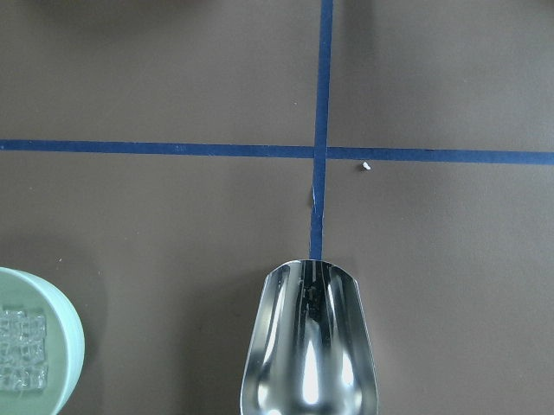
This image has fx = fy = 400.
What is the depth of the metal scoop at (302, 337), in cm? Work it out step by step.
Physical size ≈ 8.8 cm
Opposite edges: (251, 337), (368, 337)
Size in the image = 368 - 251 = 117 px
Depth = focal length * physical size / size in the image = 400 * 8.8 / 117 = 30.1 cm
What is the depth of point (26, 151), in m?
0.362
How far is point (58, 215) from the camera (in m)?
0.355
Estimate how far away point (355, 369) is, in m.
0.296
